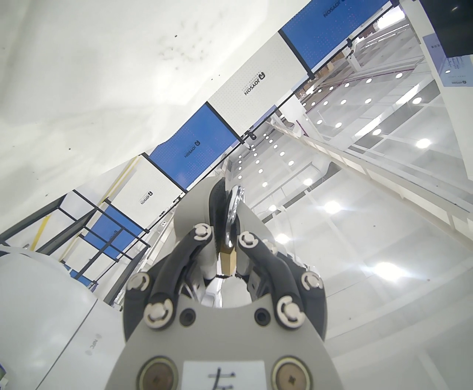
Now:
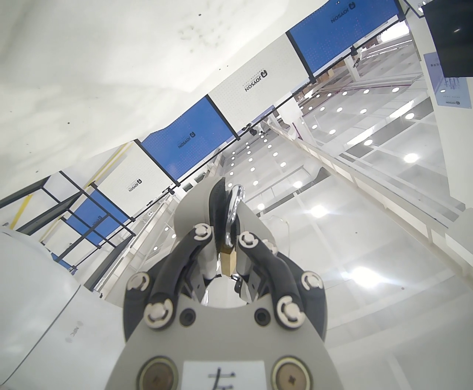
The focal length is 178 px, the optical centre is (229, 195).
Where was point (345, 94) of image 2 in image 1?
[347, 86]
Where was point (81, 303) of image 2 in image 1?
[98, 316]
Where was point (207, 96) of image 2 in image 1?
[207, 103]
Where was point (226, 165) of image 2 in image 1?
[234, 169]
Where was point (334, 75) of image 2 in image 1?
[334, 68]
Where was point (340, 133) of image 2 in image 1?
[347, 125]
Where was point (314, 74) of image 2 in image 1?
[312, 70]
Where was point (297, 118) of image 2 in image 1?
[300, 115]
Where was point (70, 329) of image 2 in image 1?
[90, 342]
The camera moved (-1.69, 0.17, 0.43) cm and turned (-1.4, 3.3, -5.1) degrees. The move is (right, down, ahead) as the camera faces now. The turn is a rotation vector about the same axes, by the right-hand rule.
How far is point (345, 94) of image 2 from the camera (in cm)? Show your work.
In image 1: (347, 86)
Lens distortion: too large to triangulate
Depth ≈ 814.7 cm
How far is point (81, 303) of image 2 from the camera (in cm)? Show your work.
In image 1: (98, 316)
Lens distortion: too large to triangulate
Depth ≈ 34.8 cm
